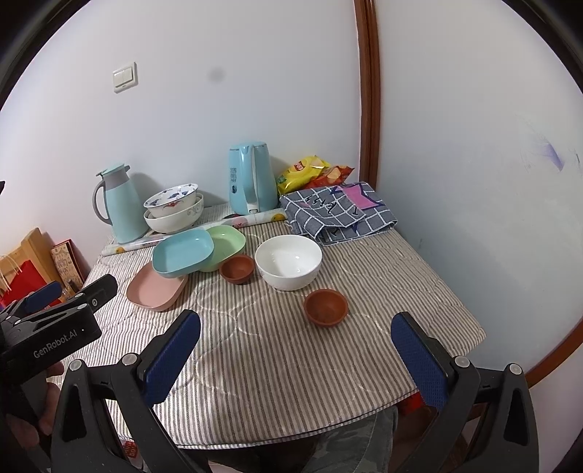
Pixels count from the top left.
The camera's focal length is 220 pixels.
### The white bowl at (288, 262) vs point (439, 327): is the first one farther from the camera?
Yes.

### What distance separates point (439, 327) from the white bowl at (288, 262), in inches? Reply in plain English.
The distance separating point (439, 327) and the white bowl at (288, 262) is roughly 13 in.

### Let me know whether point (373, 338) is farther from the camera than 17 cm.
Yes.

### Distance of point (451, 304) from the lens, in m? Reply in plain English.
The distance from the camera to point (451, 304) is 0.36 m.

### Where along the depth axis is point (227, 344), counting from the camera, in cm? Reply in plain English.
Point (227, 344) appears at a camera distance of 33 cm.

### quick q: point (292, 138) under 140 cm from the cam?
Yes.

